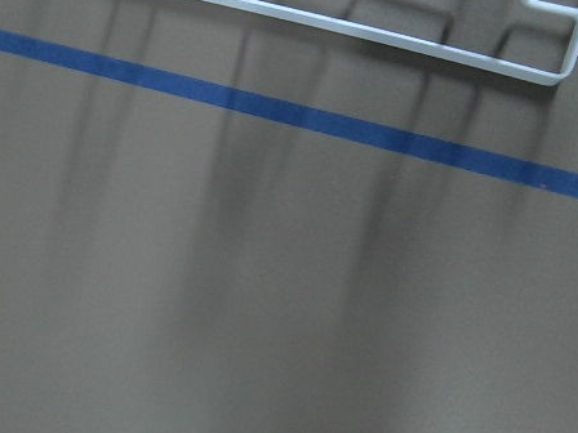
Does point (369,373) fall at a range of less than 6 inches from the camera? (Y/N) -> N
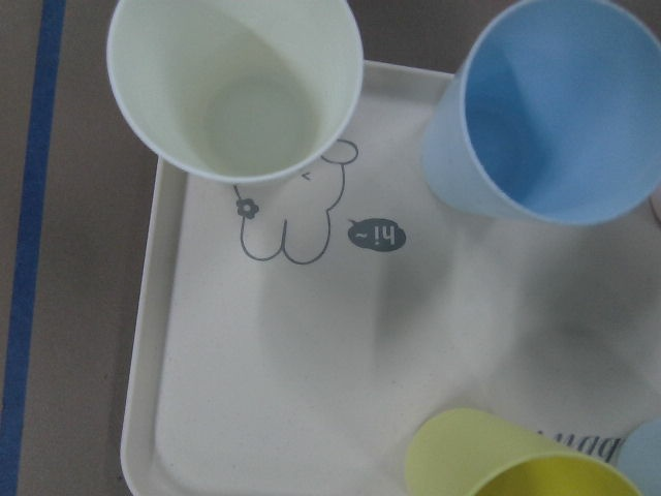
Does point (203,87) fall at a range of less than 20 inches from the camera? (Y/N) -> Y
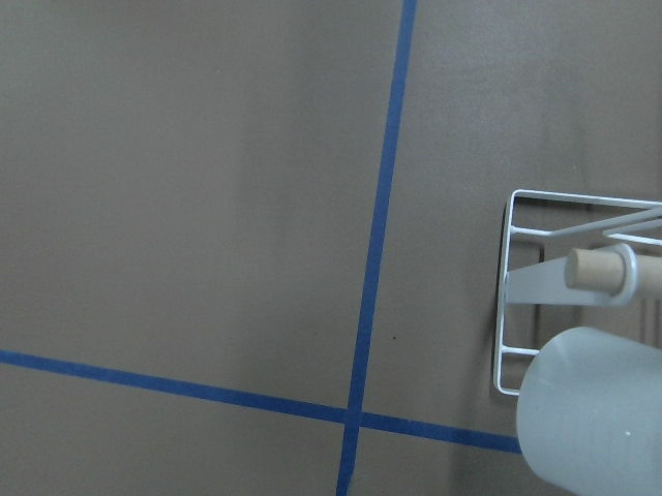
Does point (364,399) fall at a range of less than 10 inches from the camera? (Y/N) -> N
